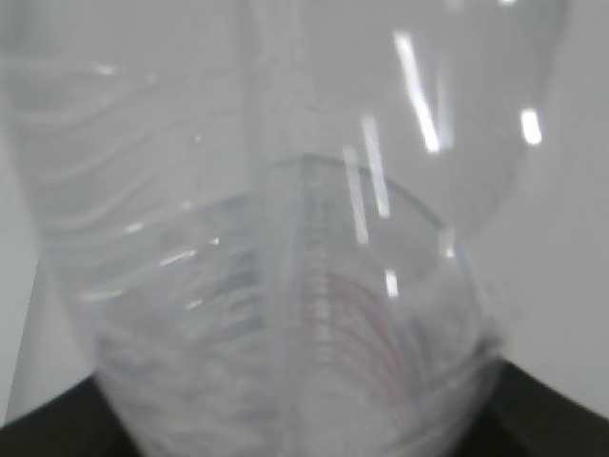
* **camera range to the point at (16, 268):** 434 mm.
* **estimated depth of the point at (569, 309):** 335 mm.
* **the point at (586, 291) z distance from camera:** 334 mm.
* **the point at (557, 353)-to-point at (54, 320) depth gap:** 113 mm.
* **proximity winner the point at (7, 318) vs the point at (594, 229):** The point at (594, 229).
* **the point at (54, 320) to the point at (7, 318) dist:** 41 mm.
* **straight-line distance the point at (557, 353) to the point at (586, 291):** 49 mm.
